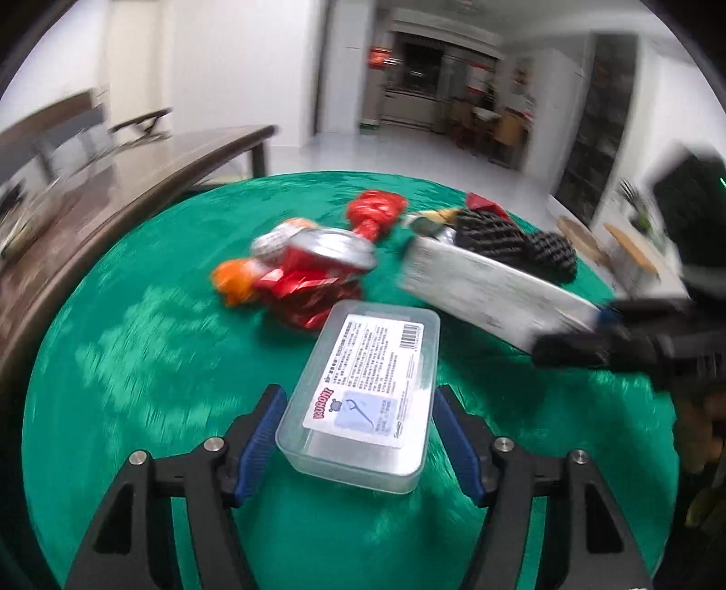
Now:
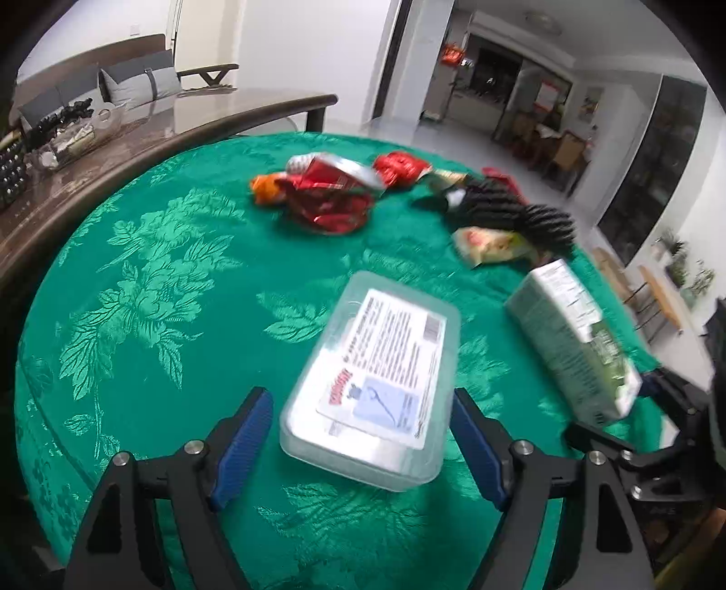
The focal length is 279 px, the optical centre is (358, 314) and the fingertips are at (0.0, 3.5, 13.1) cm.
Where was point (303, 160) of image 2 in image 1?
[274, 242]
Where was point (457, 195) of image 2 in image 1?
[448, 234]
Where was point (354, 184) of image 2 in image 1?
[349, 274]
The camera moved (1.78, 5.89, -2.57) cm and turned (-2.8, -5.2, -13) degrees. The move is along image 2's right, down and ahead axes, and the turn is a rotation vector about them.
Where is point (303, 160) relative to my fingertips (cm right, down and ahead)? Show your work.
Same point in image 1: (274, 242)
Lens distortion: too large to triangulate
Estimated depth ≈ 19.8 cm
Right of the camera ≈ -4.4 cm
Down from the camera ≈ -12.4 cm
Offset = (right, down, depth) - fingertips = (-4.4, -12.4, 19.8) - (0.0, 3.5, 13.1) = (-4.4, -15.9, 6.7) cm
Is that point where the fingertips would close? no
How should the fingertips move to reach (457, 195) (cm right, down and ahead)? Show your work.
Same point in image 1: (448, 234)
Lens distortion: too large to triangulate
Estimated depth ≈ 25.2 cm
Right of the camera ≈ 10.0 cm
Down from the camera ≈ -12.0 cm
Offset = (right, down, depth) - fingertips = (10.0, -12.0, 25.2) - (0.0, 3.5, 13.1) = (10.0, -15.5, 12.1) cm
Is that point where the fingertips would close? no
